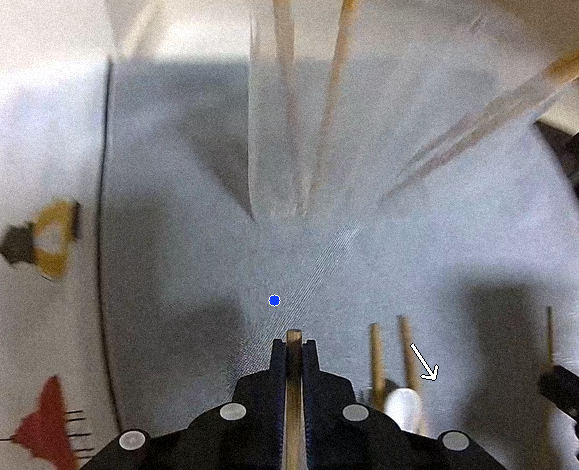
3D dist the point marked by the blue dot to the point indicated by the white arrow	4.9 inches
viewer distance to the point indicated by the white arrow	7.6 inches
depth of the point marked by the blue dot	8.0 inches
